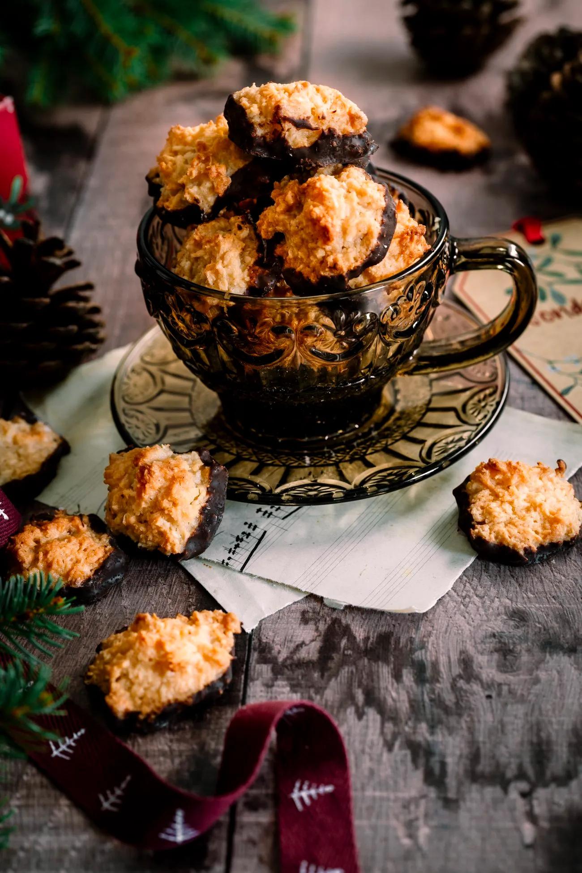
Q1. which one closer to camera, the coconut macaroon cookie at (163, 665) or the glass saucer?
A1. Going with the coconut macaroon cookie.

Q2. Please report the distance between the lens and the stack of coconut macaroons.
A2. It's about 0.368 m away.

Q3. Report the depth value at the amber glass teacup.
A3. Roughly 0.374 m from the viewpoint.

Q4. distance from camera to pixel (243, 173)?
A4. Roughly 0.375 m.

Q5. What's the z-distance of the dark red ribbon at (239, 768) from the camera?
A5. That's 0.330 m.

